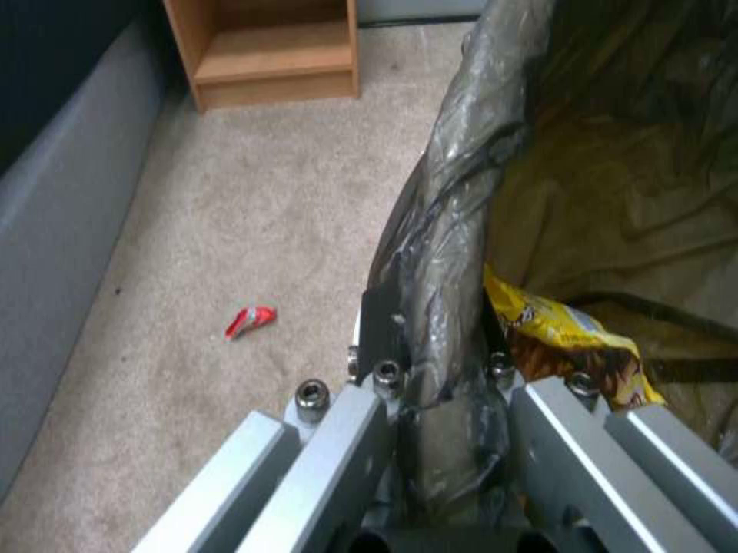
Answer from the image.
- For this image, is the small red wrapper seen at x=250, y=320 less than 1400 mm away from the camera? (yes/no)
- Yes.
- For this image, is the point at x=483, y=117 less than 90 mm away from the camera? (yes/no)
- No.
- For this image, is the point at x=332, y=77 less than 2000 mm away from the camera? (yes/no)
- Yes.
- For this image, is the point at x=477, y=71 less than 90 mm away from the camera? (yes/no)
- No.
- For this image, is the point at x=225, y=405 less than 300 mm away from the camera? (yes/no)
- No.
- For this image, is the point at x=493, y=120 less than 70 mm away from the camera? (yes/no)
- No.
